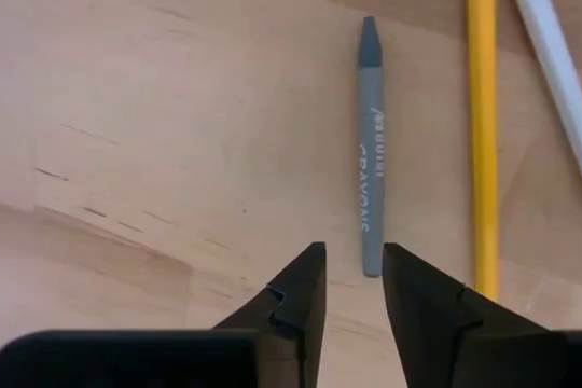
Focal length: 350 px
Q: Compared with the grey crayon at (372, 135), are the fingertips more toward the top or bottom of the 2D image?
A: Bottom
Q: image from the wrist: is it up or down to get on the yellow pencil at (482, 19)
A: up
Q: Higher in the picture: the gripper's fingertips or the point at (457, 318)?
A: The gripper's fingertips
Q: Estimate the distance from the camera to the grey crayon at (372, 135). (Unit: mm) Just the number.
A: 116
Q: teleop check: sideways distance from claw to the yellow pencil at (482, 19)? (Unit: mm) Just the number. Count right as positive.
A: 36
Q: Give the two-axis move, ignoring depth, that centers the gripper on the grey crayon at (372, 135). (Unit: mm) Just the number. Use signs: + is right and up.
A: 5, 34
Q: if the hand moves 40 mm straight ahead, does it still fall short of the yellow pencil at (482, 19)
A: No
